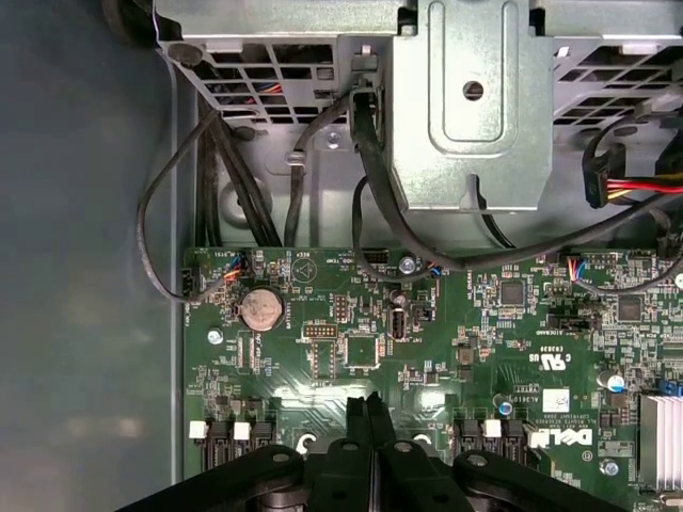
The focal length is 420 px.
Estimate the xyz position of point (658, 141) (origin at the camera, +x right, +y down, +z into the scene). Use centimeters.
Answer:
(16.7, -6.4, 21.9)

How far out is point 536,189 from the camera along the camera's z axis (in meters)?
0.12

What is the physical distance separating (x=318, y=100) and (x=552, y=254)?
0.13 m

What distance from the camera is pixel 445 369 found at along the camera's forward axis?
0.682ft

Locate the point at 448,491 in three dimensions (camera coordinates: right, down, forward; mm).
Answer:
(24, 49, 90)

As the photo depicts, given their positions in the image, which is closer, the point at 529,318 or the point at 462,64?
the point at 462,64

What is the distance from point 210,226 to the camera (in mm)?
221

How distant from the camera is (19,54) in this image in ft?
0.36

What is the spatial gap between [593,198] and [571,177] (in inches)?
1.98

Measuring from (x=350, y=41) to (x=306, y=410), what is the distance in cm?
16.3

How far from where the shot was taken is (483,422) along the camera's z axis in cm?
19.4

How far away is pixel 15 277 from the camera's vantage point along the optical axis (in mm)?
107

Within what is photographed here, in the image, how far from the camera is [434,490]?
3.57 inches

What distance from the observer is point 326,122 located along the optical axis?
19.8 centimetres

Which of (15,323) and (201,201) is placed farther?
(201,201)

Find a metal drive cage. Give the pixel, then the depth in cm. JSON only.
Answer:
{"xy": [469, 106], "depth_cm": 12.5}

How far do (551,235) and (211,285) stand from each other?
6.82 inches

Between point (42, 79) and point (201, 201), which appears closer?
point (42, 79)
